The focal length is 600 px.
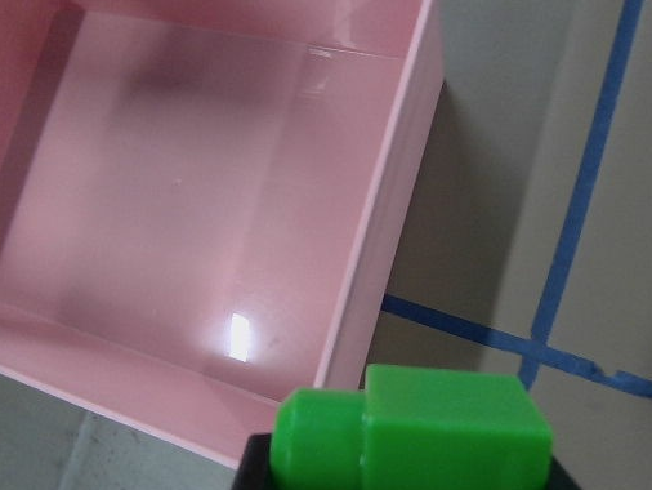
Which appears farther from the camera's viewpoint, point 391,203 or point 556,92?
point 556,92

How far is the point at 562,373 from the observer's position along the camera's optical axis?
12.30 inches

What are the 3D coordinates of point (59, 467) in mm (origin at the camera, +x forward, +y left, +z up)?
(395, 173, -145)

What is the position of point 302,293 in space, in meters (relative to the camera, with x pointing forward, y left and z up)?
(0.362, 0.014, -0.029)

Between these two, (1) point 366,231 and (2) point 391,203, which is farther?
(2) point 391,203

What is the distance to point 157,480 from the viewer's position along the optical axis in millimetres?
373

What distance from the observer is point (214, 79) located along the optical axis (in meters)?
0.41

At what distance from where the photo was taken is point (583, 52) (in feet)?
1.11

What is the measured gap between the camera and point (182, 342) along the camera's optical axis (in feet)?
1.25

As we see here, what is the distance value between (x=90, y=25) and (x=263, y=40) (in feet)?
0.46

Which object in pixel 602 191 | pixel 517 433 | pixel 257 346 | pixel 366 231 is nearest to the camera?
pixel 517 433

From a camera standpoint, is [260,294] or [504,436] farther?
[260,294]

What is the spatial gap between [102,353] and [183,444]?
0.13m

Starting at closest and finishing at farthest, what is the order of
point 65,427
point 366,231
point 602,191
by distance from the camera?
1. point 366,231
2. point 602,191
3. point 65,427

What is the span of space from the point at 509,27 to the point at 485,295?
160mm

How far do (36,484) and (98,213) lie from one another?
0.598 ft

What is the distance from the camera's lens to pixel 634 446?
0.972 feet

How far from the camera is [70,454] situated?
39.5 cm

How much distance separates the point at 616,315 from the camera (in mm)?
309

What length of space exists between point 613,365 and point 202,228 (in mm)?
254

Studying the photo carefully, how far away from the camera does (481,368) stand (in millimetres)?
325

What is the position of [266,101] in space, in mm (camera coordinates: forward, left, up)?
(391, 39, 93)

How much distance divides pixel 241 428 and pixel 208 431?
0.070 ft
